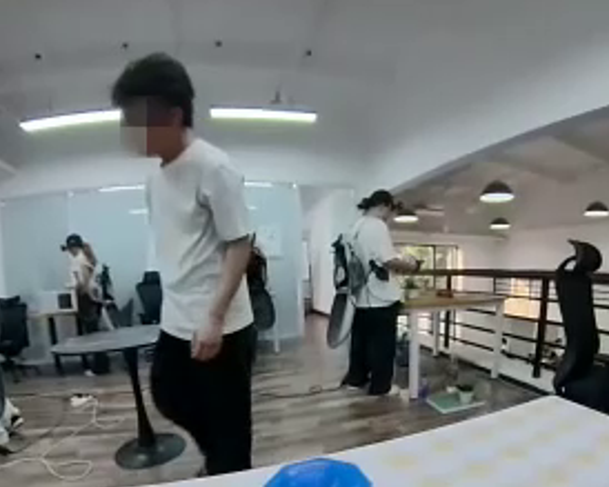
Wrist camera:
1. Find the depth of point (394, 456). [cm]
35.9 centimetres
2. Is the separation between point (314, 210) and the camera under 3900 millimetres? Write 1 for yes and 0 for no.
0
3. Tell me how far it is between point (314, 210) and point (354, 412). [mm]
4410 millimetres
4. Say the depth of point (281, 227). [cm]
502.3 centimetres
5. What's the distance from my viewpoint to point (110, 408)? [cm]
241.4 centimetres
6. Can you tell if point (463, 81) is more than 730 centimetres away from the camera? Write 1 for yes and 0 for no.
0
